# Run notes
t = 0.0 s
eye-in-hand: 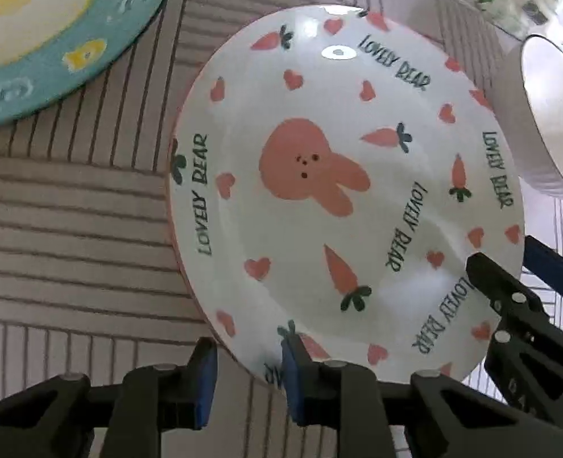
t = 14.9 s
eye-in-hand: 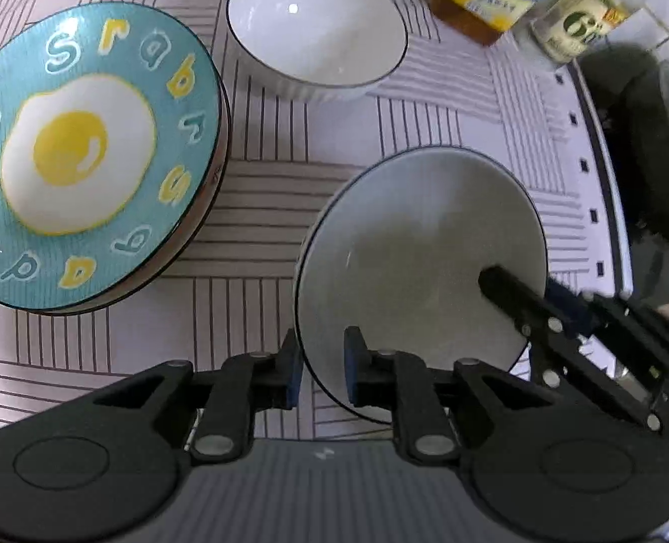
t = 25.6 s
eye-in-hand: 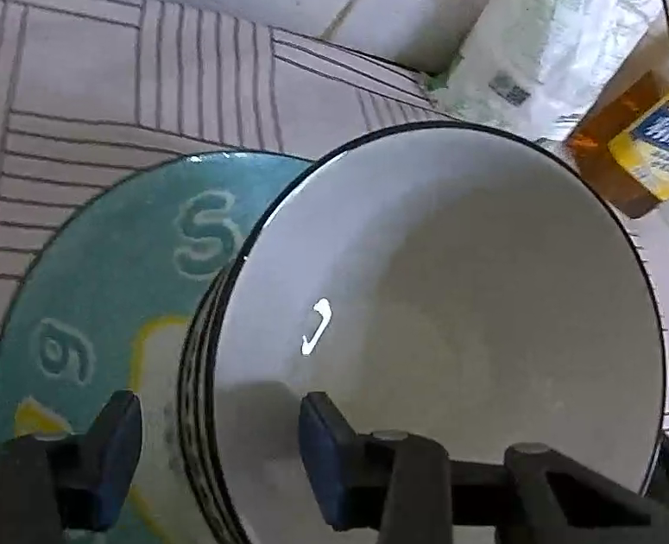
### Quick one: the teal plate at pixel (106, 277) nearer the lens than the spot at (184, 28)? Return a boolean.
true

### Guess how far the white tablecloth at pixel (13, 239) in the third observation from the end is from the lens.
16.0 centimetres or so.

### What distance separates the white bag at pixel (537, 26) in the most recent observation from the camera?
Depth: 32.2 centimetres.

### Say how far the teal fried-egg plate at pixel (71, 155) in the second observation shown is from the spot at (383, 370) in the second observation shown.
Estimated: 21.4 centimetres.

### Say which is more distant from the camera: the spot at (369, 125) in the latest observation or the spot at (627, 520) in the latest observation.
The spot at (369, 125) in the latest observation, by depth.

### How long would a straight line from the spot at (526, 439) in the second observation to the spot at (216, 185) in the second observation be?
I'd say 18.3 centimetres.

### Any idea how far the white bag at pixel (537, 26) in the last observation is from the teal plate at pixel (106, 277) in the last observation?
About 26.1 centimetres apart.

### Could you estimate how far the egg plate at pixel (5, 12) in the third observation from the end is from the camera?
Close to 16.2 centimetres.

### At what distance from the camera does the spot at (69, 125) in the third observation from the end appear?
It's 17.6 centimetres away.

